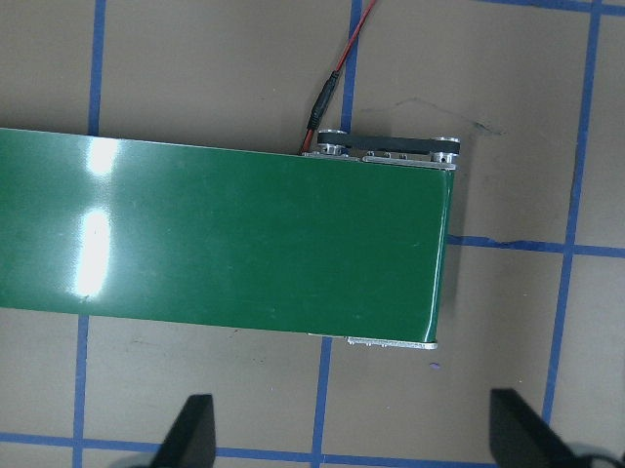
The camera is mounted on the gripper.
(1) In this picture, how far from the camera is the spot at x=517, y=435? Give it in m. Digits only.
Solution: 0.125
(2) Estimate the distance between the camera and the spot at x=482, y=214. Give it in m. Digits only.
Solution: 0.454
(3) Looking at this photo, would you say the spot at x=218, y=156 is nearer to the camera than the spot at x=513, y=276? Yes or no?
Solution: yes
(4) I need to know if the spot at x=568, y=369 is closer than 1 m to the camera. Yes or no?
Solution: yes
(5) Estimate depth: the spot at x=592, y=227. Give it in m. Digits only.
Solution: 0.460
(6) Quick one: depth of the spot at x=521, y=333? Give it in m. Digits only.
Solution: 0.467
